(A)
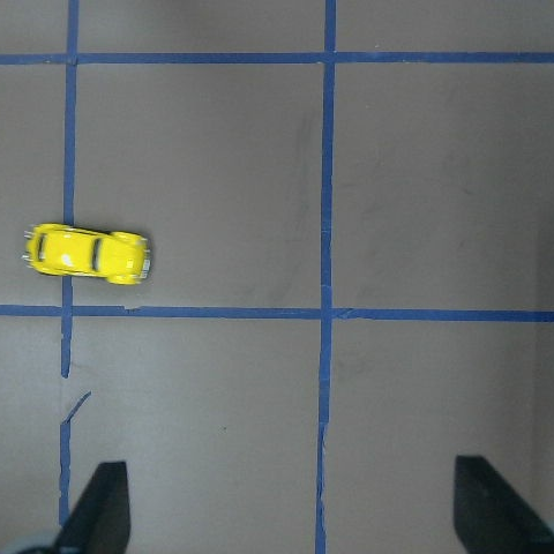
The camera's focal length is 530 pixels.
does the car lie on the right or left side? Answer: left
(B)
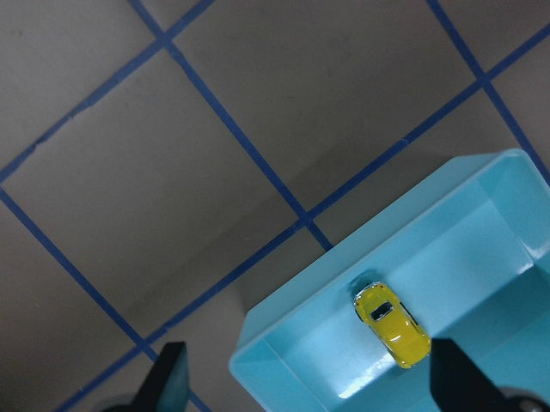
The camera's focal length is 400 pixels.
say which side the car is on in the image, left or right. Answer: right
